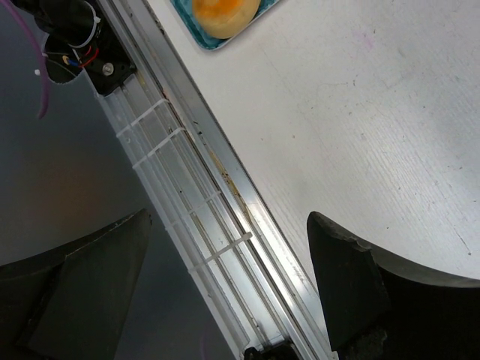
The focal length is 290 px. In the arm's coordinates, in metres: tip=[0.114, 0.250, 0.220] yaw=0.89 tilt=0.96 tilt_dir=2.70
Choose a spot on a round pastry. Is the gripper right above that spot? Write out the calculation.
Round pastry: pixel (222, 18)
Where the gripper would land: (291, 204)
Offset right in the image ≈ -0.066 m
Offset up in the image ≈ 0.202 m
Image right, in the arm's axes = (cos(yaw), sin(yaw)) = (cos(0.89), sin(0.89)) = (0.629, 0.777)
Image up, in the arm's axes = (-sin(yaw), cos(yaw)) = (-0.777, 0.629)
Move = offset right × image right + offset up × image up = -0.066 × (0.629, 0.777) + 0.202 × (-0.777, 0.629) = (-0.198, 0.076) m
Goal = tip + move = (0.114, 0.250) + (-0.198, 0.076) = (-0.084, 0.326) m
Distance to move = √((-0.198)² + 0.076²) = 0.212 m
Lined up (within 0.02 m)? 0.212 ≥ 0.02, so no
